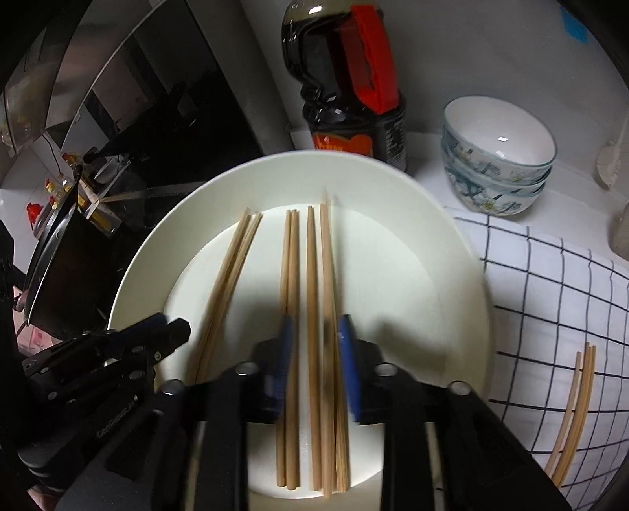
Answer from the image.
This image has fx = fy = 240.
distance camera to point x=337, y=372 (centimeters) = 15.1
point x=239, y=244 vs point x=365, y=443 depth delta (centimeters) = 10.8
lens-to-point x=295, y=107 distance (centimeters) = 28.2
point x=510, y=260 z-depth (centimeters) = 16.9
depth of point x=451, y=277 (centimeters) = 13.3
